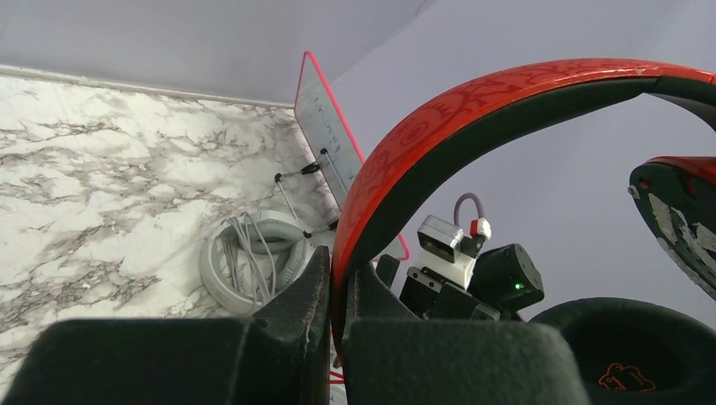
Operator: Is it the spot at pixel column 23, row 110 or the spot at pixel column 449, row 44 that's farther from the camera? Format: JSON
Robot: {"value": "spot at pixel column 449, row 44"}
Operator: In this picture, how far from the camera is the spot at pixel column 217, row 301 in centimetres? Format: JSON
Robot: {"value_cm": 58.6}
Operator: What depth does the camera see the spot at pixel column 491, row 112 at in centimetres? Format: JSON
Robot: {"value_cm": 9.5}
Operator: For this photo, is the spot at pixel column 611, row 174 or the spot at pixel column 330, row 50 closer to the camera? Format: JSON
Robot: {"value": "spot at pixel column 611, row 174"}
Operator: please estimate depth for the spot at pixel column 260, row 301
In centimetres, please. Format: JSON
Robot: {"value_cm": 58.0}
